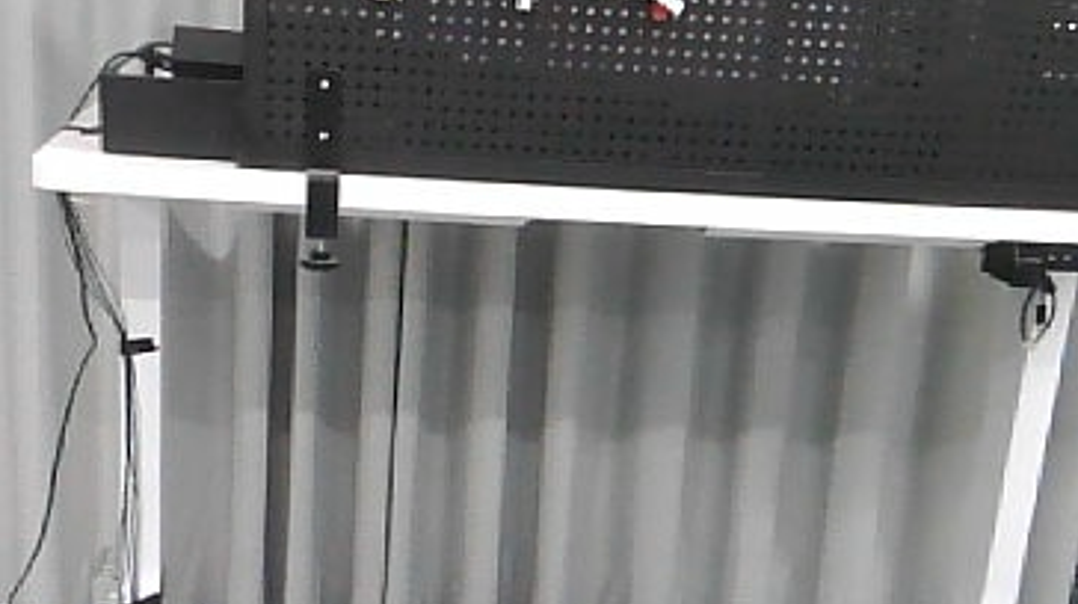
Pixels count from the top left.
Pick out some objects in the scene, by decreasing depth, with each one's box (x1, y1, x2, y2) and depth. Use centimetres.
black cable: [1019, 278, 1057, 346], 167.1 cm
black clamp: [299, 71, 344, 272], 130.3 cm

